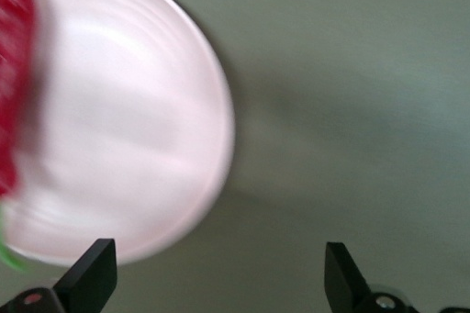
Does pushing the gripper 1 inch ahead make its fingertips undershoot the pink plate at pixel (150, 114)? (yes/no) Answer: Yes.
Right or left: which way would the pink plate at pixel (150, 114) need to move to be horizontally centred in the frame? Answer: Right.
In which vertical direction within the image would the gripper move away from the pink plate at pixel (150, 114)? Answer: Down.
